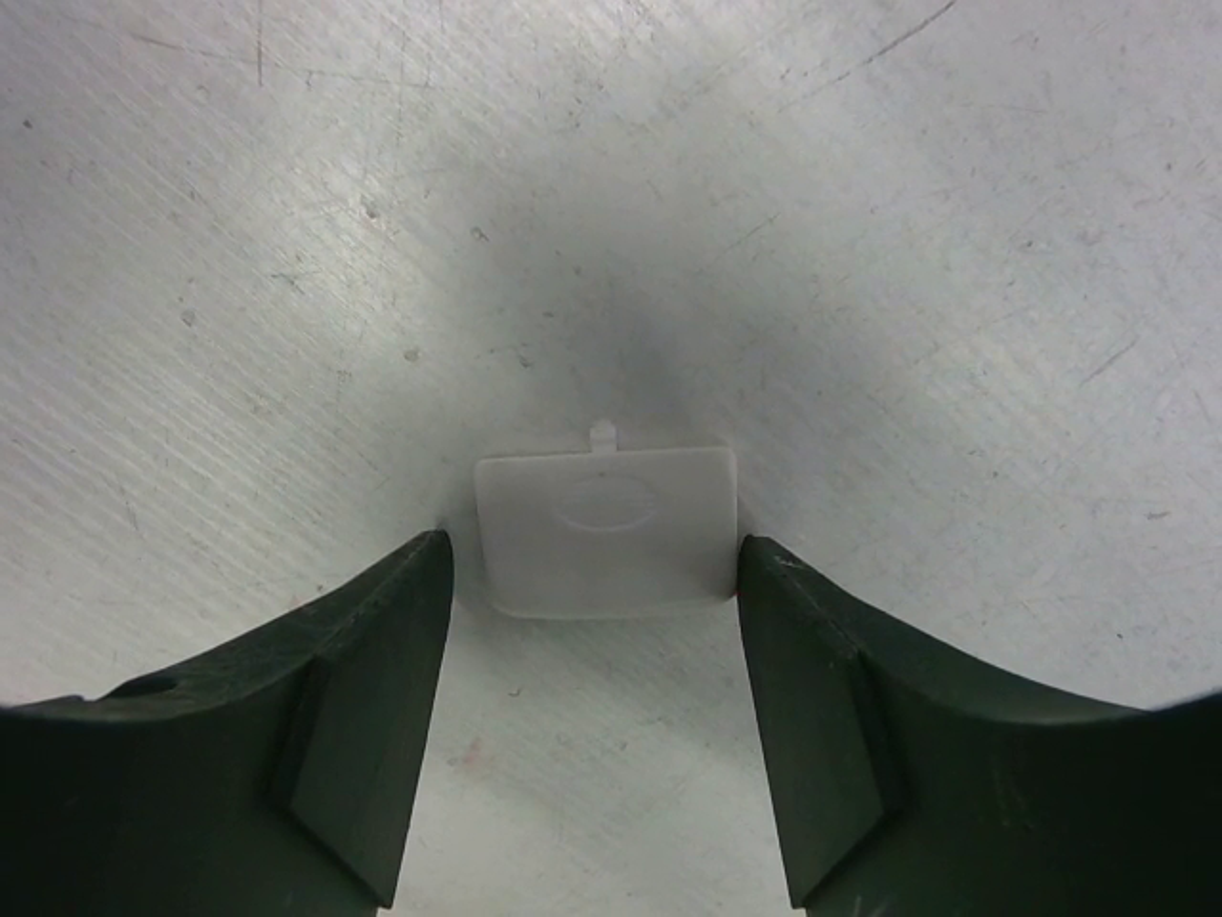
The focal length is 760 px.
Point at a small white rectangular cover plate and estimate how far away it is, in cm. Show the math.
Position in the image: (604, 533)
Opposite edges: (481, 529), (735, 516)
Size in the image = sqrt((735 - 481)^2 + (529 - 516)^2) = 254 px
Real size: about 5.0 cm
Depth = focal length * real size / size in the image = 760 * 5.0 / 254 = 15.0 cm
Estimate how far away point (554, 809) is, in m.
0.181
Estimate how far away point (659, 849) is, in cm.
18.7
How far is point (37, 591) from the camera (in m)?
0.157
